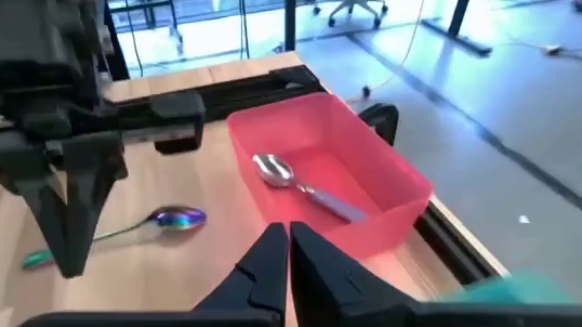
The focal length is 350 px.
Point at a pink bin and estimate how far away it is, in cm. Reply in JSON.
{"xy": [305, 128], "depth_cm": 41.6}
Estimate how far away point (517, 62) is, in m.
2.433
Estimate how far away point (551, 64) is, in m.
2.374
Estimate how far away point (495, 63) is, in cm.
244.5
